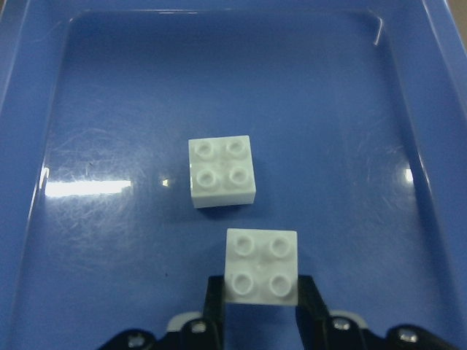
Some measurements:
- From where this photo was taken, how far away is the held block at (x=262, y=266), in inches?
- 5.7 inches.
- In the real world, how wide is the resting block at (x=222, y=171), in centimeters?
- 3.1 centimeters.
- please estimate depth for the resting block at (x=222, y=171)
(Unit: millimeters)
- 168 millimeters.
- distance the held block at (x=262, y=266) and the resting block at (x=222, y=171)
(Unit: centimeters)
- 5.0 centimeters.
